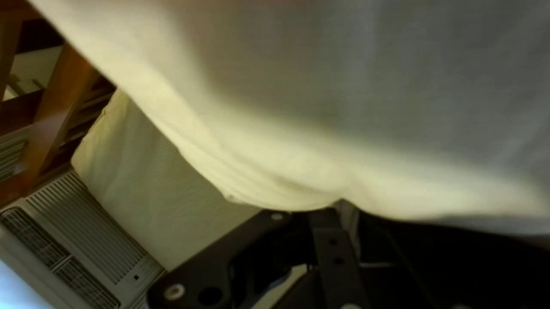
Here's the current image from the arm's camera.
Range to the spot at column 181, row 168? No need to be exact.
approx. 74 cm
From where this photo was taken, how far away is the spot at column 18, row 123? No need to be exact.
approx. 72 cm
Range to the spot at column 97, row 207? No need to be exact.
approx. 106 cm
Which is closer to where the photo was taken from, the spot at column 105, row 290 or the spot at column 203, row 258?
the spot at column 203, row 258
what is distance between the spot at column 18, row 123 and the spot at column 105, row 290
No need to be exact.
approx. 57 cm
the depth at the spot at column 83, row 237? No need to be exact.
approx. 101 cm
